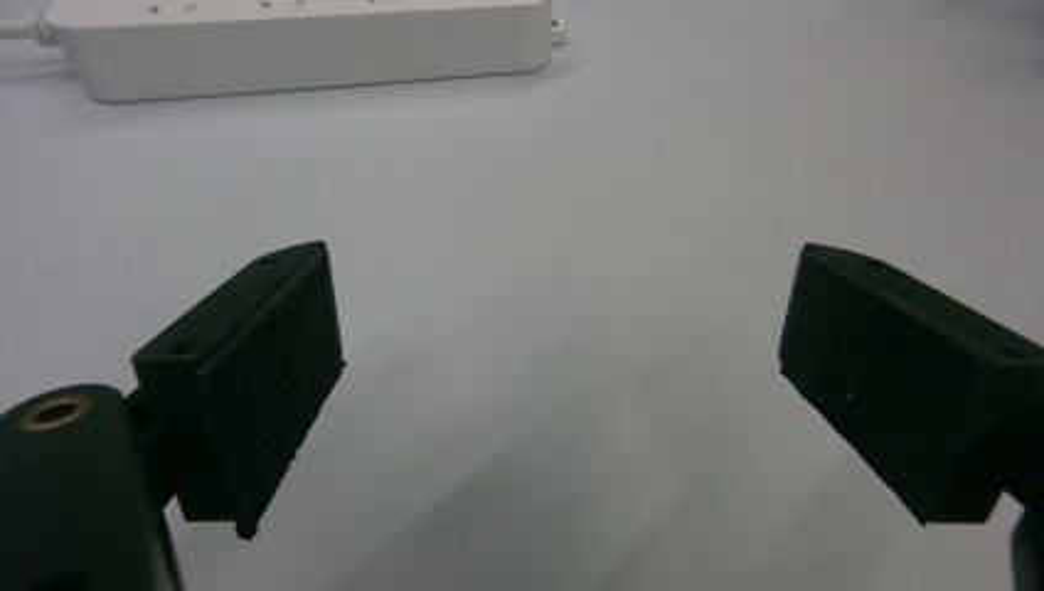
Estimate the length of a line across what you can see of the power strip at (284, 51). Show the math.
Physical span ≈ 19.8 cm
Endpoints: (62, 51), (550, 51)
Apparent span = 550 − 62 = 488 px
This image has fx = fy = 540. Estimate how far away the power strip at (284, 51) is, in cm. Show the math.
Depth = focal length × physical span ÷ apparent span = 540 × 19.8 ÷ 488 = 21.9 cm
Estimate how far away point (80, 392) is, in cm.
6.6
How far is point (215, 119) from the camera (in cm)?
22.3
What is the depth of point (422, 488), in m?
0.126
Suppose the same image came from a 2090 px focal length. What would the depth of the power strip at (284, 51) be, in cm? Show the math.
Depth = focal length × physical span ÷ apparent span = 2090 × 19.8 ÷ 488 = 84.8 cm
